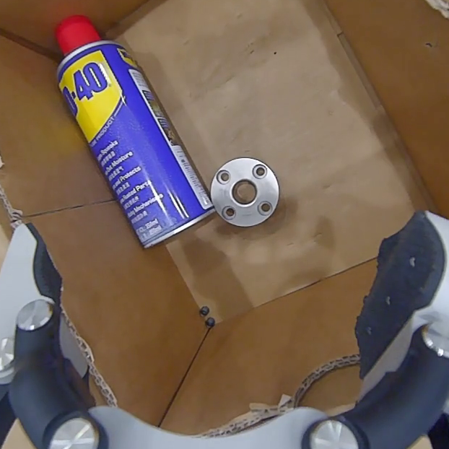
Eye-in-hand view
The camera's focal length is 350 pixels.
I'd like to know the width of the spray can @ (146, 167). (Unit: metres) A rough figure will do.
0.06

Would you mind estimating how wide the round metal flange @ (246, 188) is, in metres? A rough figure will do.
0.06

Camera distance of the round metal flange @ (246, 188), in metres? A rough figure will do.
0.30

